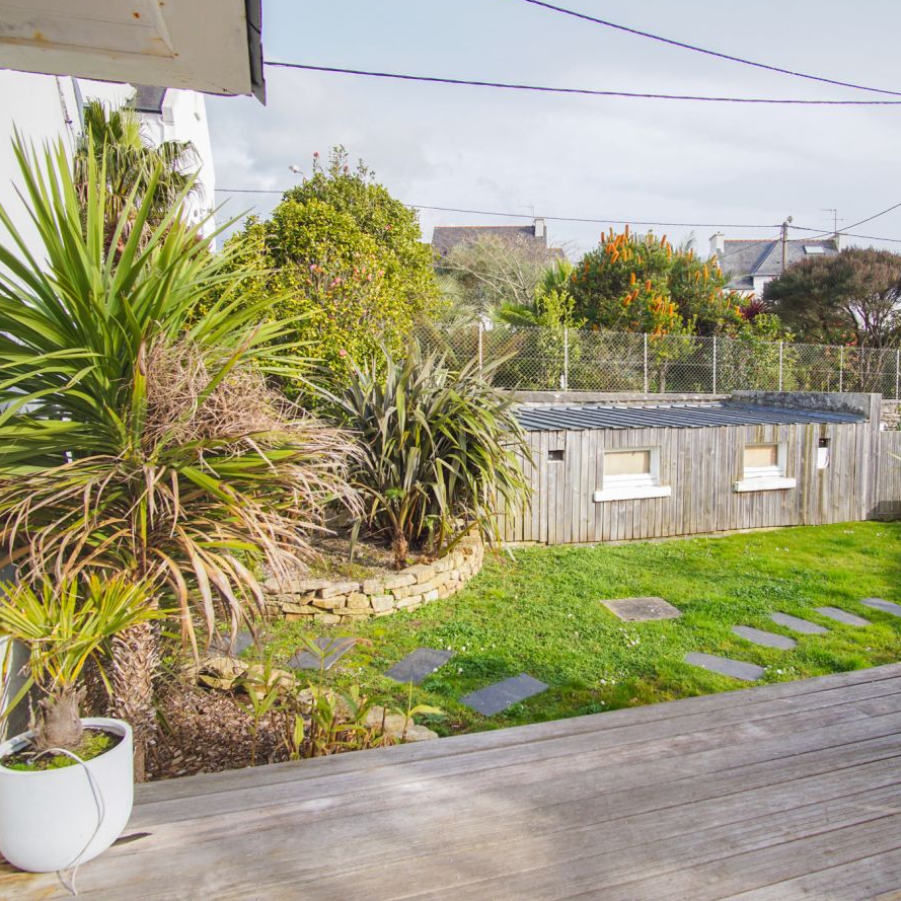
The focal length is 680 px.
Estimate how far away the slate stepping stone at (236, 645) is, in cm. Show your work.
Endpoints: (211, 649), (255, 640)
True span ≈ 29.2 cm
Span in pixels = √((255 − 211)² + (649 − 640)²) = 45 px
Distance from the camera = focal length × true span / span in pixels = 680 × 29.2 / 45 = 441.2 cm
